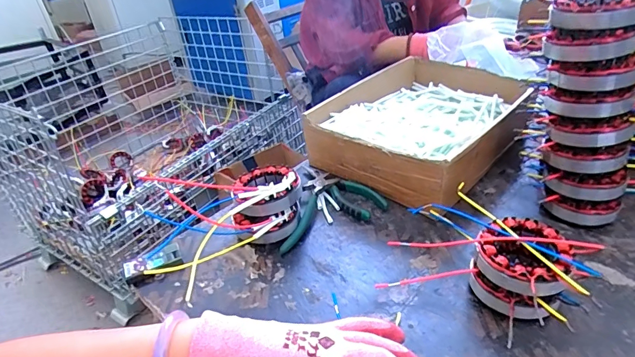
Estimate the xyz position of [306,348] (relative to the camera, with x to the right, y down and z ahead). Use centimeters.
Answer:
(-0.8, 12.8, 31.0)

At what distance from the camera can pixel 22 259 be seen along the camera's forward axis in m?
1.405

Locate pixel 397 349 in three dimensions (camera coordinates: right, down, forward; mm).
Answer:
(65, 139, 335)

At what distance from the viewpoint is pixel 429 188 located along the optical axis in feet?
1.681

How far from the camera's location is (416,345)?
1.279 ft

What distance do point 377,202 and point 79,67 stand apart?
5.877 ft

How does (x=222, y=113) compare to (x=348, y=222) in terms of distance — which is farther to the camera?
(x=222, y=113)

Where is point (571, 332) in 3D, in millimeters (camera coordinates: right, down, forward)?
(238, 145, 387)

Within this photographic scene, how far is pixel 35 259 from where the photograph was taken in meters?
1.398

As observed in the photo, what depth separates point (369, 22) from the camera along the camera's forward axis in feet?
3.357

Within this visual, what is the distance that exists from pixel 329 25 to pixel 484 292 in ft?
2.810

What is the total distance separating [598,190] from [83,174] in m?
1.450

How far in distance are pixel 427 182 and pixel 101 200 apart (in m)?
1.184

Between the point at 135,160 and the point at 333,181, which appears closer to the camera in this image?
the point at 333,181

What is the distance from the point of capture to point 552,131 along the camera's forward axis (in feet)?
1.595

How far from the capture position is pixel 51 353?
0.305 m

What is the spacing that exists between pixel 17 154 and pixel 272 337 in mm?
1134

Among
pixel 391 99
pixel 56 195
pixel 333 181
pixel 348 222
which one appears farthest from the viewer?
pixel 56 195

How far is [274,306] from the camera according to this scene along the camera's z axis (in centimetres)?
44.4

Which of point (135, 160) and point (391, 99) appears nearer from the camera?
point (391, 99)

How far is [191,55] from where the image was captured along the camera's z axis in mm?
1683

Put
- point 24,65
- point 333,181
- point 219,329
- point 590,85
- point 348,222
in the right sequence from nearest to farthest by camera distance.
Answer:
1. point 219,329
2. point 590,85
3. point 348,222
4. point 333,181
5. point 24,65

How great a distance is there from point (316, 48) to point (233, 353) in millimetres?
970
